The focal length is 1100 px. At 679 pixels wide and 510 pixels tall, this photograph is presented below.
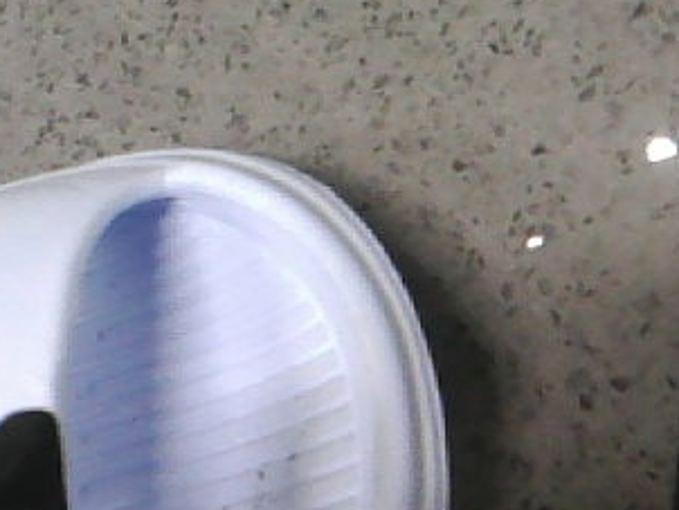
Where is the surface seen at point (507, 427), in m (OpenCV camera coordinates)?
(0.025, 0.026, 0.168)

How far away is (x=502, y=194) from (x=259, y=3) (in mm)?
69

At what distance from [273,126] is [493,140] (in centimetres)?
4.4

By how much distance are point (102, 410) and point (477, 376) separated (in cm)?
5.7

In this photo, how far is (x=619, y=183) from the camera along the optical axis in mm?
172

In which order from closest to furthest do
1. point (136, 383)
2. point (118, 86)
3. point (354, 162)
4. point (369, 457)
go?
point (369, 457)
point (136, 383)
point (354, 162)
point (118, 86)

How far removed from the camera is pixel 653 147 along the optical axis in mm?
171

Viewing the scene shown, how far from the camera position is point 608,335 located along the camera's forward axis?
16.5 cm

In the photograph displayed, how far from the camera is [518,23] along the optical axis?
18.9 centimetres

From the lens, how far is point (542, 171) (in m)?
0.18

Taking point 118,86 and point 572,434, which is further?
point 118,86

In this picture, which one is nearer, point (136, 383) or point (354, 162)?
point (136, 383)

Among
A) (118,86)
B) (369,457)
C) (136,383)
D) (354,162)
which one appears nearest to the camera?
(369,457)

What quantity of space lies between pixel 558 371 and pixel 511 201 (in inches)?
1.16

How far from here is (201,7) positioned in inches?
8.74

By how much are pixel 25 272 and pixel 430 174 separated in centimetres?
6.7

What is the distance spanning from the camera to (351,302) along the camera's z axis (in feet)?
0.51

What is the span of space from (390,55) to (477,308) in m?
0.05

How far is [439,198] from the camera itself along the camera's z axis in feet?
0.60

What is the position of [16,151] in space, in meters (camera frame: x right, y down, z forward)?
(-0.067, -0.022, 0.231)

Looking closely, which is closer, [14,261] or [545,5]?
[14,261]

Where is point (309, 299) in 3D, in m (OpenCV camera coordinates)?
(-0.004, 0.007, 0.163)

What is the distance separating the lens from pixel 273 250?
16.9 centimetres
